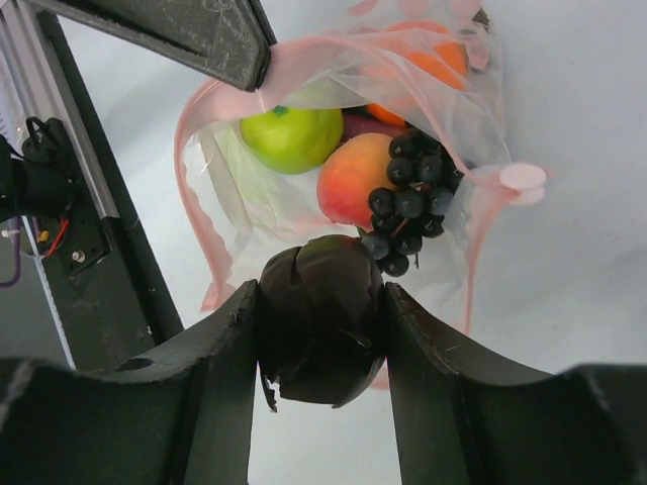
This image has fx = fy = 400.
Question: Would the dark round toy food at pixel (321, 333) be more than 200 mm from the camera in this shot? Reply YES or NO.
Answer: NO

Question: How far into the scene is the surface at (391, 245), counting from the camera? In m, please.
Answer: 0.269 m

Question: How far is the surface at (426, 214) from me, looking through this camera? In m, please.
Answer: 0.260 m

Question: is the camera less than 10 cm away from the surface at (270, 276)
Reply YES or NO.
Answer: NO

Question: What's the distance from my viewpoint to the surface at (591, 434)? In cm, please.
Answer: 3.6 cm

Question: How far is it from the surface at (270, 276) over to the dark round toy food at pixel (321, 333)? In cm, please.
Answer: 2.7 cm

